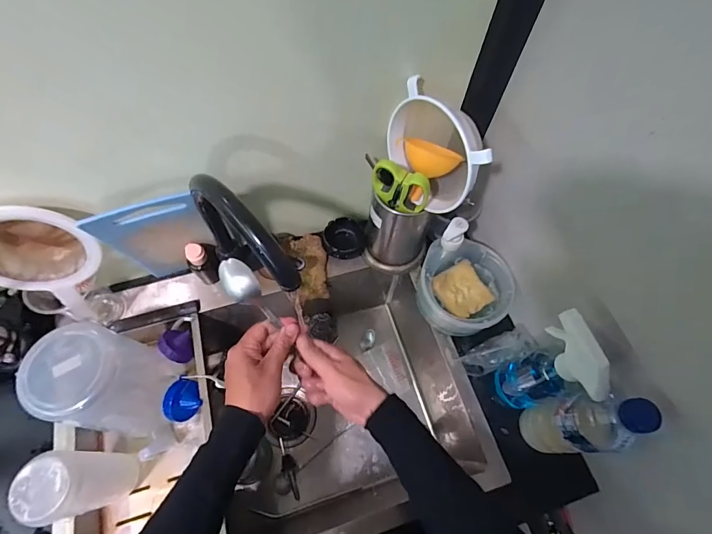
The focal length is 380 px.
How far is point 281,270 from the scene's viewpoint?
0.59m

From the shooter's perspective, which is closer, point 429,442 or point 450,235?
point 429,442

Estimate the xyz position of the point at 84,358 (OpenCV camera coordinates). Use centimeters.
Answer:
(-31.6, 10.7, 44.8)

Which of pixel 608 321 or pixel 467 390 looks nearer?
pixel 608 321

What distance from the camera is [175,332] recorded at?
0.64 metres

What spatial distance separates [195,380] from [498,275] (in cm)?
49.9

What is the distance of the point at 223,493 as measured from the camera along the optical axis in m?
0.38

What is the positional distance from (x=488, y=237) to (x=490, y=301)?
0.367 feet

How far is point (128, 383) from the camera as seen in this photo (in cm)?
56.4

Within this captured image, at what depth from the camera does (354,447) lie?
2.421 feet

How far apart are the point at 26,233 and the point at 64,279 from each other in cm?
7.3

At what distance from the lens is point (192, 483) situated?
0.37 m

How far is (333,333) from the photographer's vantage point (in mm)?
817

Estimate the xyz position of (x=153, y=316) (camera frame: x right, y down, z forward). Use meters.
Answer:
(-0.327, 0.081, 0.622)

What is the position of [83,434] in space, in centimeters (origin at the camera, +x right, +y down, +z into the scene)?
(-40.7, 25.1, 57.5)

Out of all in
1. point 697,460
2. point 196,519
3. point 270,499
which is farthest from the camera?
point 270,499

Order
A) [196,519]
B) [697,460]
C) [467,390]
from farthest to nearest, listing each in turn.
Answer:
1. [467,390]
2. [697,460]
3. [196,519]

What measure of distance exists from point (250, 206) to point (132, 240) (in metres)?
0.17

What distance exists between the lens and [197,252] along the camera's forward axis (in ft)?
1.89

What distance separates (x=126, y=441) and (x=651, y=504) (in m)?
0.75

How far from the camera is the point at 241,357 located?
44.4cm

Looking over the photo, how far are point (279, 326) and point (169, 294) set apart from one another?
26.7cm

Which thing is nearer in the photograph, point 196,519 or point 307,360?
point 196,519
